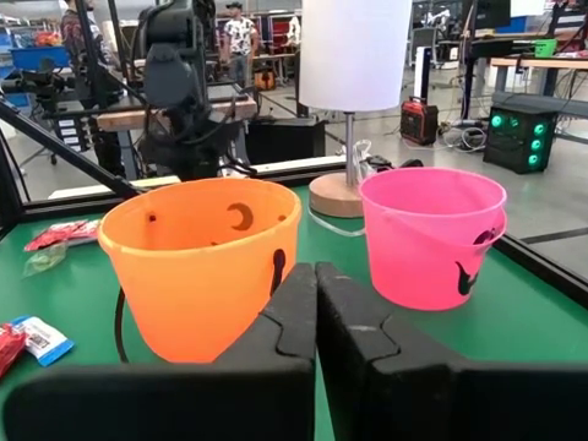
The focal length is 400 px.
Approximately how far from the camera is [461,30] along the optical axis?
368.5cm

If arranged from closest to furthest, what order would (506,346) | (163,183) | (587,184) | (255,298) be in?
(255,298) → (506,346) → (163,183) → (587,184)

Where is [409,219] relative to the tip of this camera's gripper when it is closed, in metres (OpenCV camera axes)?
(0.101, -0.018, 0.261)

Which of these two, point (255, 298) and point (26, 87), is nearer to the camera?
point (255, 298)

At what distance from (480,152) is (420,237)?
384.0 centimetres

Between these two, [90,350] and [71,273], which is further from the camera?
[71,273]

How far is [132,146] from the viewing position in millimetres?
1981

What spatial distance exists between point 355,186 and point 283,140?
2.154m

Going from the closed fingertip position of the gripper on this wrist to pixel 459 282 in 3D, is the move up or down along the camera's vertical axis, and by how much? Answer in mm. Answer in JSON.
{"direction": "down", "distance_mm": 43}

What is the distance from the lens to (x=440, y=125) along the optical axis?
4.234 m

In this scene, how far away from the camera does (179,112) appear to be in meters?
0.531

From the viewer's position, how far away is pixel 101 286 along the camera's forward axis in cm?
49.4

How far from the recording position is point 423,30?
4.421m

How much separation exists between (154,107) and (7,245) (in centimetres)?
35.6

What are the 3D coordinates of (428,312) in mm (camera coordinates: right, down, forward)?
(139, 96, 422)

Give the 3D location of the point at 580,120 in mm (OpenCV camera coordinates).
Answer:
(2335, -817, 3350)

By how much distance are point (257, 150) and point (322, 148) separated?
47.4cm

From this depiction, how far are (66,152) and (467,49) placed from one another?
12.481 feet

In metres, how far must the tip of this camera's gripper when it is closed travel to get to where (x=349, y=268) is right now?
0.404

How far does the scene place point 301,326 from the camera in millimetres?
70

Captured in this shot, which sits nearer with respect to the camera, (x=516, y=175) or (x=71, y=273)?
(x=71, y=273)

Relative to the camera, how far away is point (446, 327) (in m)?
0.399

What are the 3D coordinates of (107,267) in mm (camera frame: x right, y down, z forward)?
(-259, 65, 537)

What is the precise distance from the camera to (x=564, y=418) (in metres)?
0.037

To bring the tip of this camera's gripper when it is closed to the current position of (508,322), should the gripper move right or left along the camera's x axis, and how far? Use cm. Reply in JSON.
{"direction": "right", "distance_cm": 20.6}

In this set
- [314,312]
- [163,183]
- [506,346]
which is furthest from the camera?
[163,183]

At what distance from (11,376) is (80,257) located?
235 millimetres
